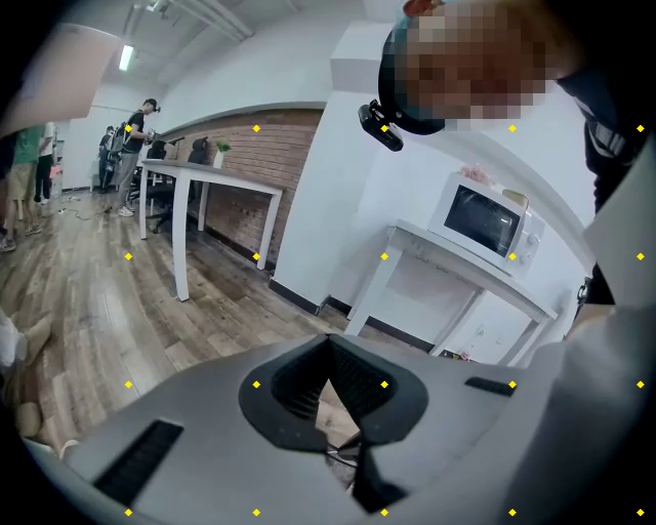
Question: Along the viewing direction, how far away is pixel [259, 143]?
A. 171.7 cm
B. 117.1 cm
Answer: B

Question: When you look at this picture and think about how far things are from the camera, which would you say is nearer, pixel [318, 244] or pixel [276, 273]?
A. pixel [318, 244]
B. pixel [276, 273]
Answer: A

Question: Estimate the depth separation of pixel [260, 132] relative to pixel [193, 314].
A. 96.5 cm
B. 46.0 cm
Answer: B

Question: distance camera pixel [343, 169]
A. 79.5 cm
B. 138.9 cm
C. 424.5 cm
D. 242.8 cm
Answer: A

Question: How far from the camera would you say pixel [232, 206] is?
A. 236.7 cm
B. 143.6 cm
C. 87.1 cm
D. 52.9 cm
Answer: B

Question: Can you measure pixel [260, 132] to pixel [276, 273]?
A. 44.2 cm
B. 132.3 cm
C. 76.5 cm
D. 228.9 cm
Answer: B

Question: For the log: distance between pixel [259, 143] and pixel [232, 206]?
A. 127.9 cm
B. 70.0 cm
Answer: B

